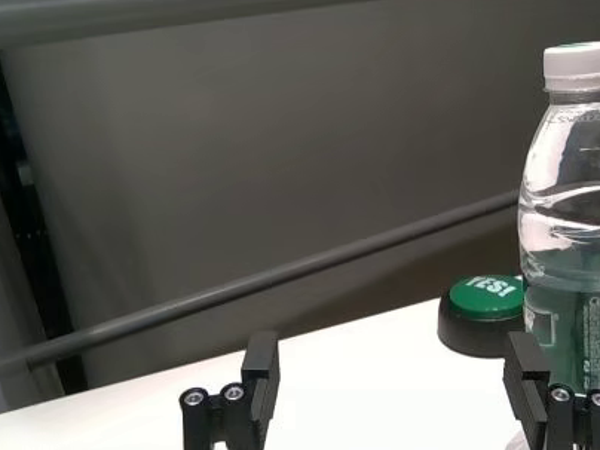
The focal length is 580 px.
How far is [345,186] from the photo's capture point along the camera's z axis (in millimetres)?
1003

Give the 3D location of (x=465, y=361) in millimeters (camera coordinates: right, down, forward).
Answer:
(125, 103, 436)

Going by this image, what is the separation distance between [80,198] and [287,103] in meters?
0.338

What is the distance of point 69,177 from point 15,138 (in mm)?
86

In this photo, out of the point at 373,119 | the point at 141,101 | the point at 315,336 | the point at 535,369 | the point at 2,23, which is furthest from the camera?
the point at 373,119

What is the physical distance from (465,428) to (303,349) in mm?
168

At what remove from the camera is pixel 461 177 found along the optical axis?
1078mm

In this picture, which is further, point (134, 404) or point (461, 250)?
point (461, 250)

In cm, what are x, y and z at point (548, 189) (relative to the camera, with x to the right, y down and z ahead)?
(11.3, -1.6, 25.4)

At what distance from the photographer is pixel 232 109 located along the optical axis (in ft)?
2.972

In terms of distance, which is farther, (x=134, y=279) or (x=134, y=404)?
(x=134, y=279)

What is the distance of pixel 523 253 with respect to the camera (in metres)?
0.274

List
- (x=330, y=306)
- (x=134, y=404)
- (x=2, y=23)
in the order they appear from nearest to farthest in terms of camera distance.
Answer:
(x=134, y=404), (x=2, y=23), (x=330, y=306)

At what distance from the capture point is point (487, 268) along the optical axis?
3.758ft

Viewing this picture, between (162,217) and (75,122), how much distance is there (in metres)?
0.184

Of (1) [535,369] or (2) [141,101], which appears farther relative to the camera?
(2) [141,101]

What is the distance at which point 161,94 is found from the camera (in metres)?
0.867

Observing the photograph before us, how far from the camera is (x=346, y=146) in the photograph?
98.4 centimetres

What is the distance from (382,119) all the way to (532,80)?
0.331 metres

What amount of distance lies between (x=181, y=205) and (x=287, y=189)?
17.0cm

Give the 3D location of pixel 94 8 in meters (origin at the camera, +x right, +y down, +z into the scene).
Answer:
(-0.202, -0.215, 0.584)

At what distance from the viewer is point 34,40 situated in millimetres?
584

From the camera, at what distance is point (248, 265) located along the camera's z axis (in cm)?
98.1
